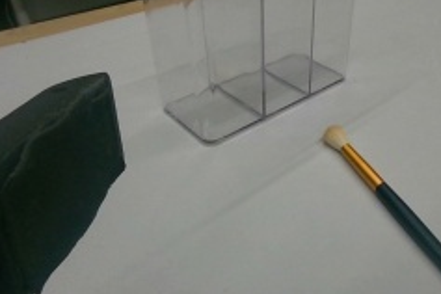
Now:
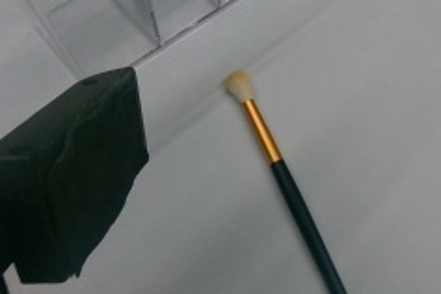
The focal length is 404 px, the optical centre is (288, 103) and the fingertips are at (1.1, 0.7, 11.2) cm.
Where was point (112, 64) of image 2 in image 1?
[225, 130]
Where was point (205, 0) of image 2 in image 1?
[297, 92]
